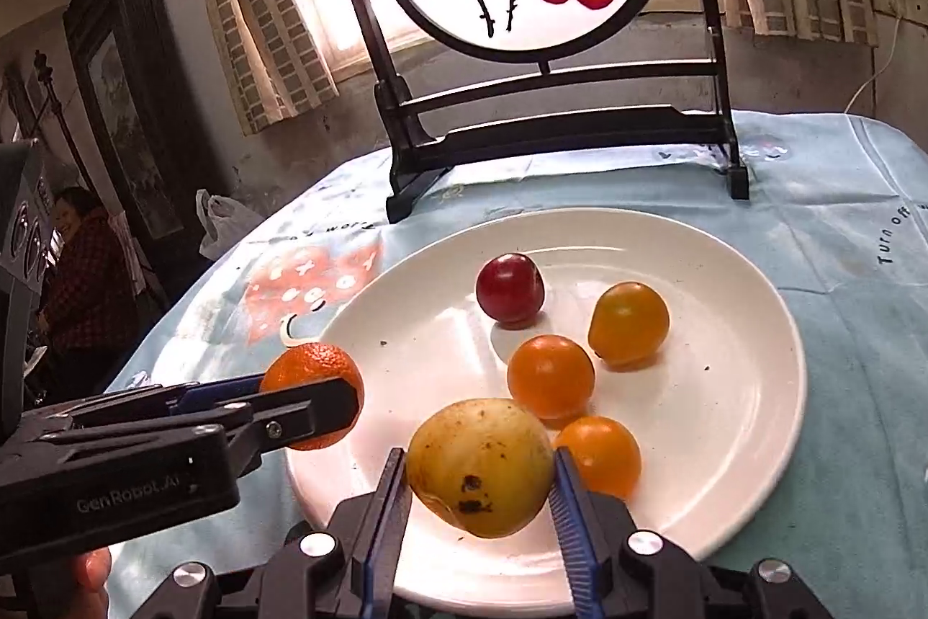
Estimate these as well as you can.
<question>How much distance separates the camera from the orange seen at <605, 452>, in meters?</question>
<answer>Roughly 0.147 m from the viewpoint.</answer>
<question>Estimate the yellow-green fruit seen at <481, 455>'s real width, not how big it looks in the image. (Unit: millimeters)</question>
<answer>The yellow-green fruit seen at <481, 455>: about 36 mm.</answer>
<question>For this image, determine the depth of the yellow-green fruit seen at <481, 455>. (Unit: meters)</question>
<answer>The depth is 0.100 m.</answer>
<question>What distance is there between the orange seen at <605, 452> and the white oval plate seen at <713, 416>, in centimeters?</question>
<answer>approx 6.8 cm</answer>
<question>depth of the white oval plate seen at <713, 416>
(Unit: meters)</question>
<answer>The white oval plate seen at <713, 416> sits about 0.178 m away.</answer>
